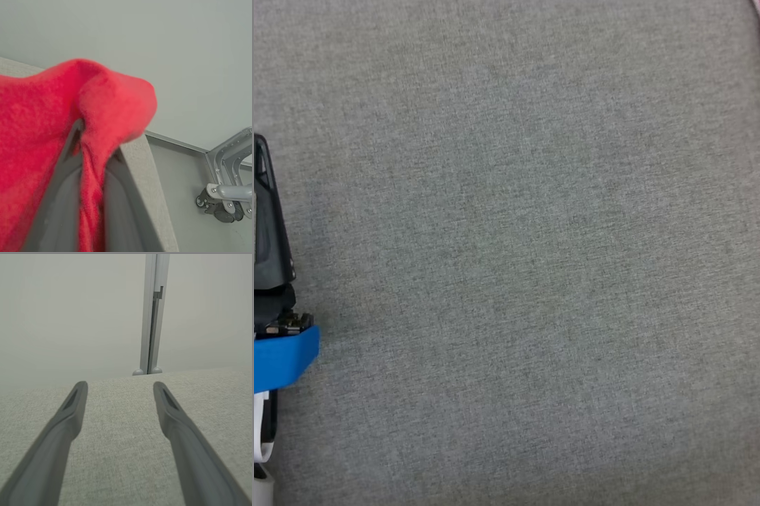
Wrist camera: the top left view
- Estimate the distance between the camera and the spot at (136, 55). In mm, please. A rough figure will do.
- It's roughly 550 mm from the lens.
- Depth check: is the spot at (87, 43) in front of the spot at (33, 8) from the camera's point of view? Yes or no?
- no
- Checking: how far is the spot at (14, 21) from my camera right now, in mm? A rough figure will do.
- I'd say 432 mm.
- hey which is further back, the spot at (21, 42) or the spot at (177, 65)
- I'd go with the spot at (177, 65).
- Compute the depth of the spot at (144, 27) in camera coordinates. In mm, please. A rough figure will do.
- I'd estimate 495 mm.
- The spot at (14, 21) from the spot at (87, 43), distance, in mm? A rough figure will do.
- ~157 mm
